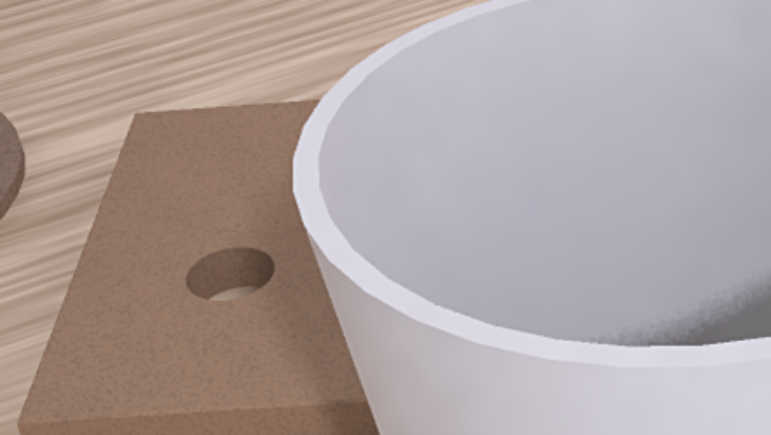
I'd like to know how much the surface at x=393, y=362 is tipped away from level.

About 81°

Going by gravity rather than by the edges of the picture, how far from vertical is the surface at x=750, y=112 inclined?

About 8°

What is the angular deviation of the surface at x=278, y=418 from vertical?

About 0°

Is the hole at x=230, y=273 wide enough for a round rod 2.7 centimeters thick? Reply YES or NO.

NO

